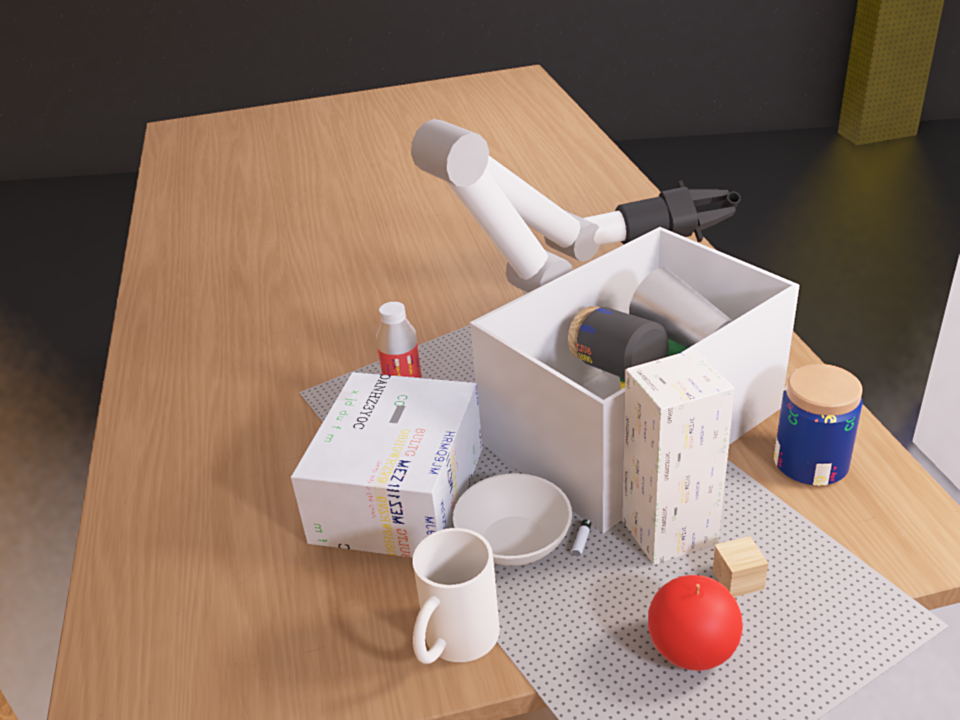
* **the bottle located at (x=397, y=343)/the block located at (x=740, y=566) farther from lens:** the bottle
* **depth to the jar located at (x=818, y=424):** 0.96 metres
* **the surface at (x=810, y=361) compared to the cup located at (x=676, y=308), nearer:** the cup located at (x=676, y=308)
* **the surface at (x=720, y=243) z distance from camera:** 3.13 metres
